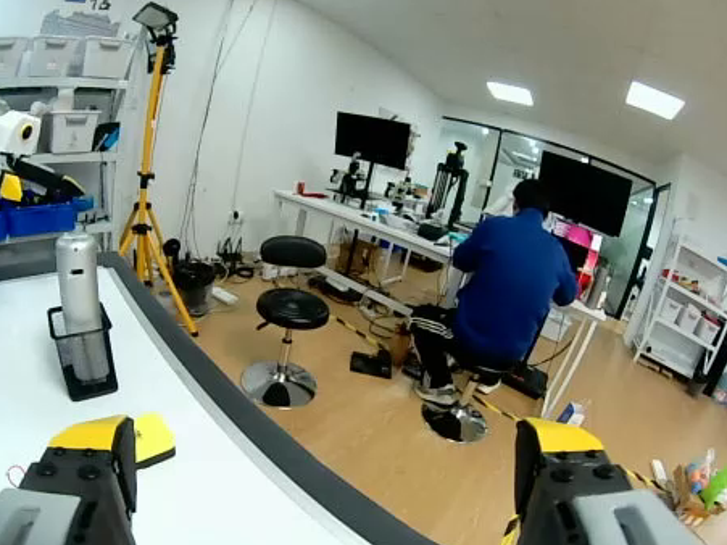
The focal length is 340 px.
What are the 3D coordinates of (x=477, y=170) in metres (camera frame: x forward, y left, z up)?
(5.491, -2.013, 1.760)

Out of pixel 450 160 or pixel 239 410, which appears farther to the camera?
pixel 450 160

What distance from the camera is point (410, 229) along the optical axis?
2.062 m

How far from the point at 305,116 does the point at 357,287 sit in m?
1.867

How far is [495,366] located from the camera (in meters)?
1.379

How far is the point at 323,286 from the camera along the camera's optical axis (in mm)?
2913

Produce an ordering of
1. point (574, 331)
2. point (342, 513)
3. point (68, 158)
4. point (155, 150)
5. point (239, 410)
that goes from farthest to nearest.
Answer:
point (574, 331)
point (155, 150)
point (68, 158)
point (239, 410)
point (342, 513)

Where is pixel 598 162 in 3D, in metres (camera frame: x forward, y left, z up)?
(4.336, -3.871, 1.767)

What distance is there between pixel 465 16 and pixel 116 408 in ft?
11.259

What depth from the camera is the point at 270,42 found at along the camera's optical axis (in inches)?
98.97

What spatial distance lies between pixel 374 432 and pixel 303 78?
124.58 inches

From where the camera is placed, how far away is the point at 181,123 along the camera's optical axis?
2.187 metres

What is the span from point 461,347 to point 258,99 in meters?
2.642

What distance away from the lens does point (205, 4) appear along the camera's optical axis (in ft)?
6.138

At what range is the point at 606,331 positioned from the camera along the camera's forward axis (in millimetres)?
3777

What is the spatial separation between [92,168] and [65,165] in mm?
218

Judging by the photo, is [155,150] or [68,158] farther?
[155,150]

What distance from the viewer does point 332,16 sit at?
2.892m

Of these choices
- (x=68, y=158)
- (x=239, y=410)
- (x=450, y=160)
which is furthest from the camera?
(x=450, y=160)

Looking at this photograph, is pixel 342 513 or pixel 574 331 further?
pixel 574 331

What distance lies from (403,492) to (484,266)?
960 mm

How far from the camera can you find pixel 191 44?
196.0 centimetres

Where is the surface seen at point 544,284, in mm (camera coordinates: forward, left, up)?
(1244, -737, -46)
